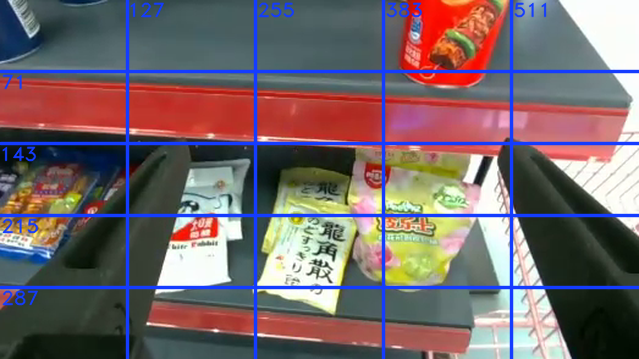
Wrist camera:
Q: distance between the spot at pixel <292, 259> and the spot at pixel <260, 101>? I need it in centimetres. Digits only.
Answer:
39.1
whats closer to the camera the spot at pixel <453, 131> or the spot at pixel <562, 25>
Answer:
spot at pixel <453, 131>
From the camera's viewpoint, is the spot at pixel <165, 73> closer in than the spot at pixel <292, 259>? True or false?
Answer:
True.
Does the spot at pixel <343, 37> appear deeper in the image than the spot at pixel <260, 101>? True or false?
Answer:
True.
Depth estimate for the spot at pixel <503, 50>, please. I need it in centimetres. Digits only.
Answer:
32.6
